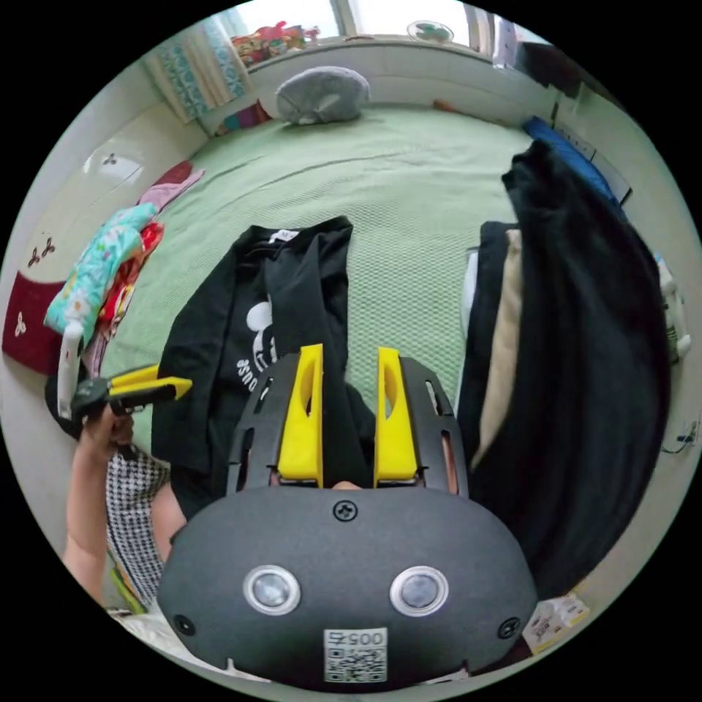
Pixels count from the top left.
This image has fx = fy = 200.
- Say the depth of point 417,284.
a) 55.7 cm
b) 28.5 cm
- b
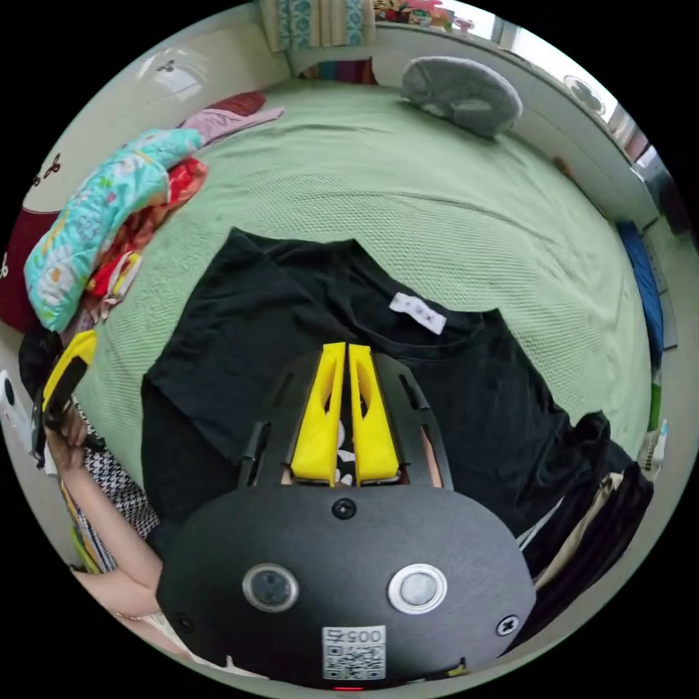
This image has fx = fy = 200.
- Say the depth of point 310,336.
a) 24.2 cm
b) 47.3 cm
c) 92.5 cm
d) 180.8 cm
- a
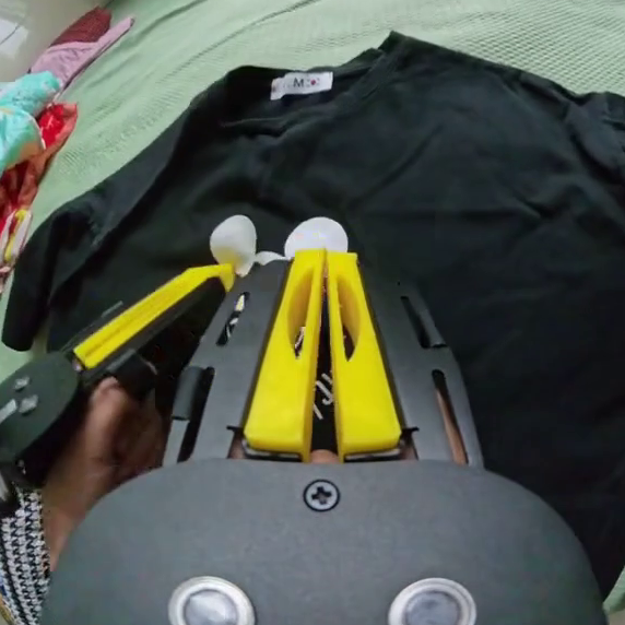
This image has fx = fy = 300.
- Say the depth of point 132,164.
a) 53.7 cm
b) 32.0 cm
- b
